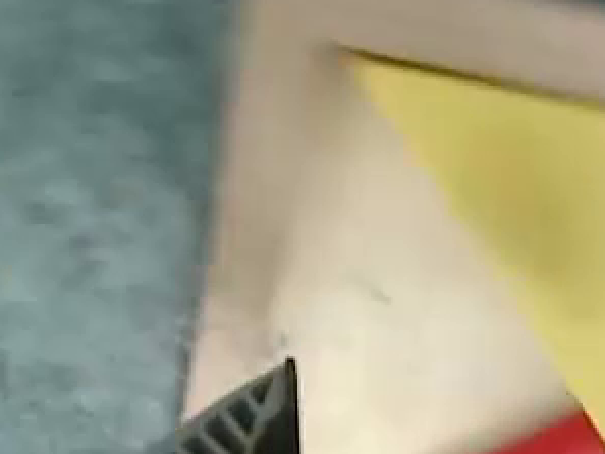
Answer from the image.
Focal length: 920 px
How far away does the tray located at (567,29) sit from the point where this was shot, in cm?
11.1 cm
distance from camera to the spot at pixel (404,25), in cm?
11.2 cm
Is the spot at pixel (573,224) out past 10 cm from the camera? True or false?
true
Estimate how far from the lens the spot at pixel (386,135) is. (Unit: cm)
12.0 cm
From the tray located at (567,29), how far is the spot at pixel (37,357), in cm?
8.9 cm
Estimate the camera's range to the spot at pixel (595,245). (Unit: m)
0.125 m
